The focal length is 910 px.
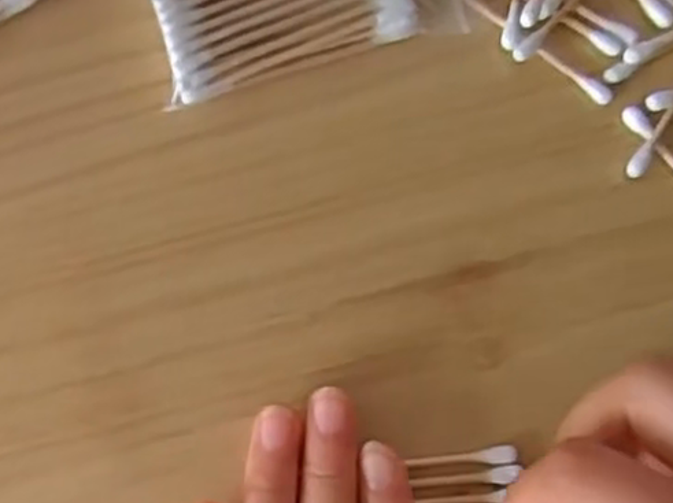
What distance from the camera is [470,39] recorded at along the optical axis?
279mm

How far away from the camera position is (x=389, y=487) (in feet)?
0.797

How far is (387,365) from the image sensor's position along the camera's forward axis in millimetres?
264

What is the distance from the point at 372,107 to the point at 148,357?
3.83 inches

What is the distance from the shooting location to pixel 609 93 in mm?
285

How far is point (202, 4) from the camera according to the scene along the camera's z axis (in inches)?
10.31

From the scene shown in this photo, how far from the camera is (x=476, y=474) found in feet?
0.841

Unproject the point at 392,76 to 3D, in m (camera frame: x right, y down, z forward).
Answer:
(0.015, -0.051, 0.275)

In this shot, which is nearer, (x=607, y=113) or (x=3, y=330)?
(x=3, y=330)

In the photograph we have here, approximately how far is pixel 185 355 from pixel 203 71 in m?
0.081

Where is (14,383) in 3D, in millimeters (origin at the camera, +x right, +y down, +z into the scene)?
(-91, 37, 248)

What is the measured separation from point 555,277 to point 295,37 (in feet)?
0.332

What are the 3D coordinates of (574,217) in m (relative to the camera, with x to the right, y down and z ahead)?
(0.067, -0.009, 0.277)

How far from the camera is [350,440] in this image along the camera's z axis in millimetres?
245

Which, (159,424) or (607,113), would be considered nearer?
(159,424)

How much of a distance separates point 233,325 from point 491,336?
7.3 cm

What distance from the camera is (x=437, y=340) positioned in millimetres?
266

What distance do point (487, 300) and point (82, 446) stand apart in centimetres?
12.2

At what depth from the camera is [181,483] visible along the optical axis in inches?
9.81
